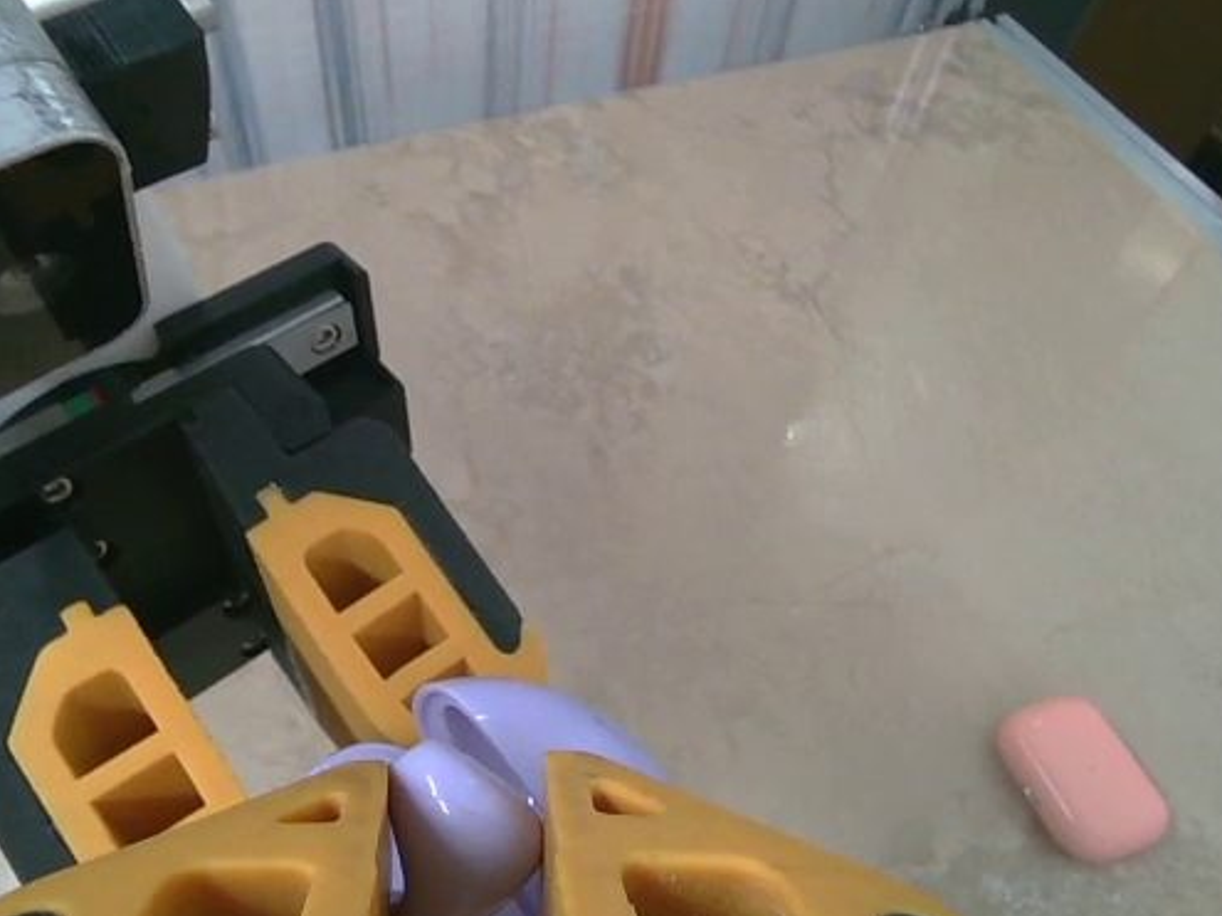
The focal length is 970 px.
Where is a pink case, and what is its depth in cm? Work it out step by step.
Location: (1080, 778)
Opposite edges: (1036, 813), (1126, 748)
Size in pixels = √((1126 − 1036)² + (813 − 748)²) = 111 px
Actual size ≈ 4.5 cm
Distance from the camera = focal length × actual size ÷ size in pixels = 970 × 4.5 ÷ 111 = 39.3 cm
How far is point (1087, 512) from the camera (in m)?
0.462
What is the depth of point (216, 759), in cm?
11.6
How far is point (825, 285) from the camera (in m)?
0.548
